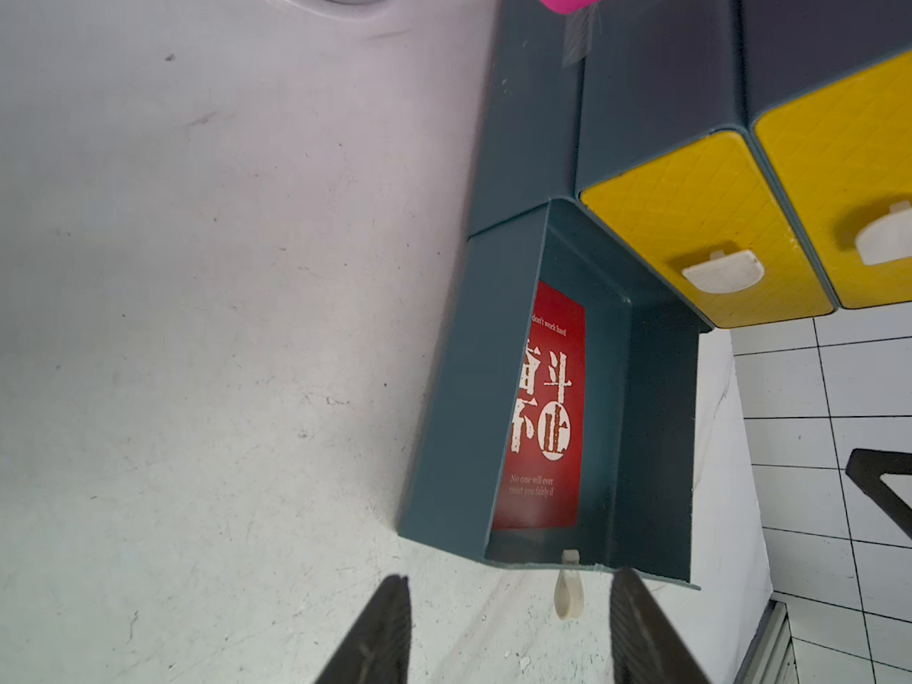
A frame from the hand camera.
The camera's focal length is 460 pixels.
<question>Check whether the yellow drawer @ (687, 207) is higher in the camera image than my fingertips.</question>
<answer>Yes.</answer>
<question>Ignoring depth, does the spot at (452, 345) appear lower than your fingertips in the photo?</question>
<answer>No.</answer>
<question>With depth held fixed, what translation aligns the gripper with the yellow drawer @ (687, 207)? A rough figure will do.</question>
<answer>86 millimetres right and 38 millimetres up.</answer>
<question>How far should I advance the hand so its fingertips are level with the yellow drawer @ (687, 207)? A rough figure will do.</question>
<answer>Roughly 149 millimetres.</answer>
